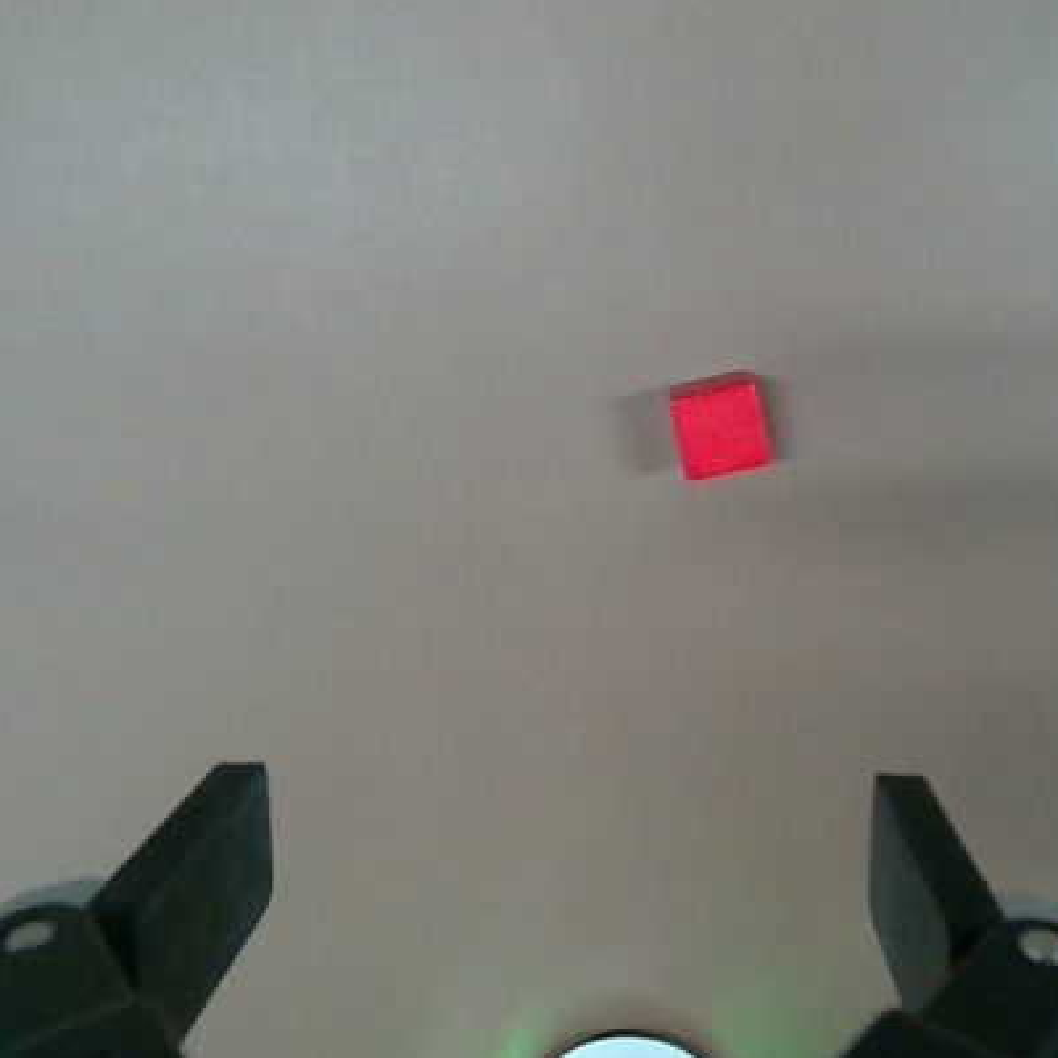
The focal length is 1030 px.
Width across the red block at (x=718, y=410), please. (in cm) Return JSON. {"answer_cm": 4.9}
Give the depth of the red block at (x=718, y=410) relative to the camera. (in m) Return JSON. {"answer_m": 0.581}
